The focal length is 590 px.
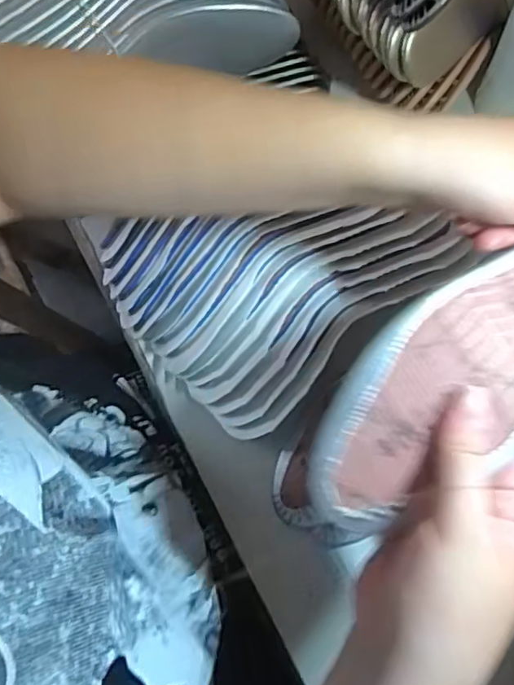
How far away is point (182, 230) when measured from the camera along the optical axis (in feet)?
1.445

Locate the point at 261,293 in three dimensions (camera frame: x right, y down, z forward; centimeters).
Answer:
(0.5, -3.8, 43.2)

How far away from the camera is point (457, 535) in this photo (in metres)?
0.234

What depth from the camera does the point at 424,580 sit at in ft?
0.763

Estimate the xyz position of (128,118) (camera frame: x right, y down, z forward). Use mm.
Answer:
(-64, -113, 291)

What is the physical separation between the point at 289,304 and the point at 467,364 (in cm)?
18.5

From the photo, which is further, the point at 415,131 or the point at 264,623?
the point at 264,623

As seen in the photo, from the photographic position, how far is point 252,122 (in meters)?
0.276

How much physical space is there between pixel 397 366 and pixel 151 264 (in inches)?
9.62

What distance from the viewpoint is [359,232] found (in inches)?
17.48

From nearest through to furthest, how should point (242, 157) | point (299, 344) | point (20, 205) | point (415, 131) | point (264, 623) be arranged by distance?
point (415, 131) → point (242, 157) → point (20, 205) → point (299, 344) → point (264, 623)

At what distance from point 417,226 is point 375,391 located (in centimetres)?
21.6

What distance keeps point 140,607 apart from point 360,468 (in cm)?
11.8

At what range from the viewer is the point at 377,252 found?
0.442 metres

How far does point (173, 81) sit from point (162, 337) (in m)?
0.219

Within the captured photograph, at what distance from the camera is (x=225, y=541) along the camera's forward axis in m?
0.485

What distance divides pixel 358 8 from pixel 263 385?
0.960ft

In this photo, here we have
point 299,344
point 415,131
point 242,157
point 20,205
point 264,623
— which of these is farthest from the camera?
point 264,623

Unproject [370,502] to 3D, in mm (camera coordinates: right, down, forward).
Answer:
(52, 71, 271)

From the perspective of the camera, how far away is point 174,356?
0.465 metres

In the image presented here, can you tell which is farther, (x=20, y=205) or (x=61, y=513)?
(x=20, y=205)

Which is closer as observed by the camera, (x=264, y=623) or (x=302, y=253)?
(x=302, y=253)

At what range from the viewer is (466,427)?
251 mm
